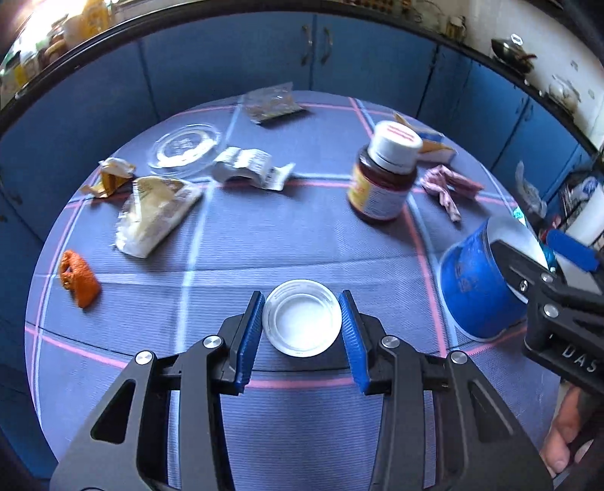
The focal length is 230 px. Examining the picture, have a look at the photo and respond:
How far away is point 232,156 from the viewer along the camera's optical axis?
0.176 metres

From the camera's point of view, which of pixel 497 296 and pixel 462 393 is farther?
pixel 497 296

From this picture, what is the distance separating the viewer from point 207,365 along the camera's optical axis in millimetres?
64

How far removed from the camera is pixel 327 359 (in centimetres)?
11.9

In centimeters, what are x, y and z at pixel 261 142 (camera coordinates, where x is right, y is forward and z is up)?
(-4.1, 22.1, 10.4)

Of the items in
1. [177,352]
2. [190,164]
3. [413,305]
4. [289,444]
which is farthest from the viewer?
[190,164]

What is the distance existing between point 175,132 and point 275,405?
27.7 centimetres

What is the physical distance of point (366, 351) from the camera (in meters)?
0.073

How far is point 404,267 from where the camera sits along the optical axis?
152mm

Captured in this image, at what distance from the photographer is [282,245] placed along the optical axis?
0.157 meters

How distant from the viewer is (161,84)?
0.930 feet

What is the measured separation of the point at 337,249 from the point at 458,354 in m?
0.106

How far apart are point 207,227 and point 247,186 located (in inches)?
1.92

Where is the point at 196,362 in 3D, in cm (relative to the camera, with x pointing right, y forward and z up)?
(-3.4, 6.4, -3.8)

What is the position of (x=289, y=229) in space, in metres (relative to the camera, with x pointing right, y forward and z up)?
(-0.009, 0.164, 0.011)

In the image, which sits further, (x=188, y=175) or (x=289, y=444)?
(x=188, y=175)

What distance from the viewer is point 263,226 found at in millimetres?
164

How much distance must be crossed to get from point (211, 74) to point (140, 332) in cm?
44.1

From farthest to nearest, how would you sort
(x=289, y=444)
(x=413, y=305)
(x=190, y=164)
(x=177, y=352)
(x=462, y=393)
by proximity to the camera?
(x=190, y=164) → (x=413, y=305) → (x=177, y=352) → (x=289, y=444) → (x=462, y=393)

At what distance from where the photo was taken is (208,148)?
20.1cm

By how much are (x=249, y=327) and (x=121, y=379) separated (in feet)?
0.181

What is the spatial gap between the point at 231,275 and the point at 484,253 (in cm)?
15.2

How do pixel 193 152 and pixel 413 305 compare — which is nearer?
pixel 413 305
